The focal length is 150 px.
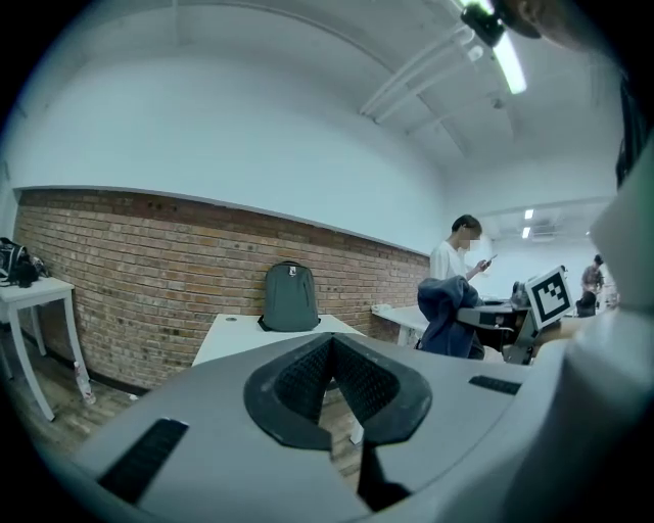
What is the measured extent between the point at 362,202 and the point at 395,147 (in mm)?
1007

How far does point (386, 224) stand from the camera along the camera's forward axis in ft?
4.289

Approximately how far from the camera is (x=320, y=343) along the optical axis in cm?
9.2

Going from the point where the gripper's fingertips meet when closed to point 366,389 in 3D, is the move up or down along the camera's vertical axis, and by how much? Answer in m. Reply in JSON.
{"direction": "down", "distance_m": 0.020}

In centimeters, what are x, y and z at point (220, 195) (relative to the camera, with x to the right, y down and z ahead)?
(-59.8, -35.0, 69.8)

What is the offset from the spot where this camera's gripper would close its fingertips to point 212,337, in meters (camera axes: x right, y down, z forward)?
(-0.520, 0.285, 0.419)

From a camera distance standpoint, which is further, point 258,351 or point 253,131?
point 253,131

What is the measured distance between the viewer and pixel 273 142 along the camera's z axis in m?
0.819

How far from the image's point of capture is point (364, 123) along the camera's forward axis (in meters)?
1.225

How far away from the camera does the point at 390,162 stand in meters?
1.381

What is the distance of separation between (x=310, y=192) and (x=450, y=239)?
1110mm

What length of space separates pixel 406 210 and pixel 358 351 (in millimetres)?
1687

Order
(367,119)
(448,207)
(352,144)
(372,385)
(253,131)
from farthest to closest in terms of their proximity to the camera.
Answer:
(448,207) → (367,119) → (352,144) → (253,131) → (372,385)

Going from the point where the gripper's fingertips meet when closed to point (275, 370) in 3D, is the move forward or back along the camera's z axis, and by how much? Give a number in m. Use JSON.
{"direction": "back", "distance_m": 0.050}

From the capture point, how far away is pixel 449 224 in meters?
2.032

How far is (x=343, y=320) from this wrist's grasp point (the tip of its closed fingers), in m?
1.218

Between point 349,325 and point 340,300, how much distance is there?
0.825 feet

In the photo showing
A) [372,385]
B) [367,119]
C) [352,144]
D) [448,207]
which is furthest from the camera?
[448,207]

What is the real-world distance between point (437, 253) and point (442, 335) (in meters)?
0.933

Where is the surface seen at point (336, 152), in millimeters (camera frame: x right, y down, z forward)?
(51, -834, 1055)

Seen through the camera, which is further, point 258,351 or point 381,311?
point 381,311

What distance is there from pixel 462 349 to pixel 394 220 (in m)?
1.347

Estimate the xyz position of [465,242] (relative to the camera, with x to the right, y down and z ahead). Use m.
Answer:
(1.022, -0.130, 0.940)

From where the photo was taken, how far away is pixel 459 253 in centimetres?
98.3

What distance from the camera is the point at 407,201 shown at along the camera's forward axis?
1.485 metres

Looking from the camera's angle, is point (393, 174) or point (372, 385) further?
point (393, 174)

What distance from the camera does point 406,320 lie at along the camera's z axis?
44.05 inches
